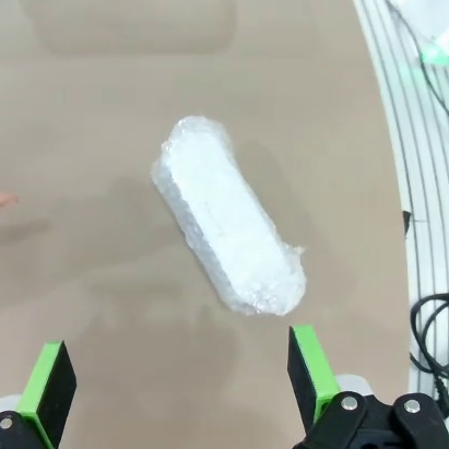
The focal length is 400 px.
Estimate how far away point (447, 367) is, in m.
0.458
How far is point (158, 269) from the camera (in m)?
0.373
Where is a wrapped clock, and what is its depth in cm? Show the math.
Pixel: (228, 215)
Edges: (170, 134), (287, 312)
Size in pixels = sqrt((287 - 170)**2 + (312 - 134)**2) = 213 px
True size ~ 16.9 cm
Depth = focal length * true size / size in pixels = 400 * 16.9 / 213 = 31.7 cm
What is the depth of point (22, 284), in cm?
36.7
